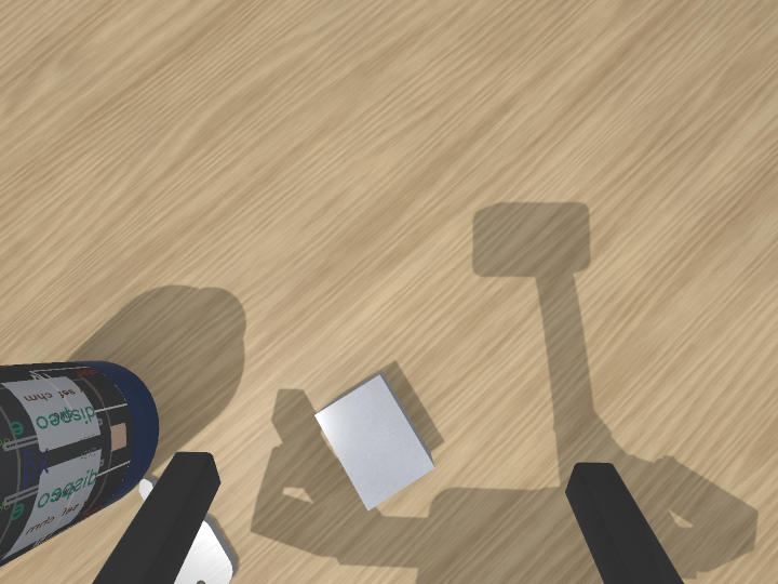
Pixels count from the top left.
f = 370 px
**Question:** Sideways, where's the point at (76, 129) compared to the fingertips, in cm? Tell me briefly.
**Answer:** About 15.0 cm left, I think.

**Question:** Sideways, where's the block compared to the fingertips, in cm? Tell me briefly.
**Answer:** About 0.6 cm left, I think.

**Question:** Sideways, where's the point at (642, 277) compared to the fingertips, in cm? Tell me briefly.
**Answer:** About 10.5 cm right, I think.

**Question:** Sideways, where's the key compared to the fingertips, in cm? Tell me briefly.
**Answer:** About 7.2 cm left, I think.

**Question:** Sideways, where's the point at (193, 276) compared to the fingertips, in cm? Tell me briefly.
**Answer:** About 8.8 cm left, I think.

**Question:** Vertically, in the tool's frame, how far is it from the tool tip's line to the point at (193, 276), in cm? Answer in a sentence.
**Answer:** That's 2.8 cm up, gripper frame.

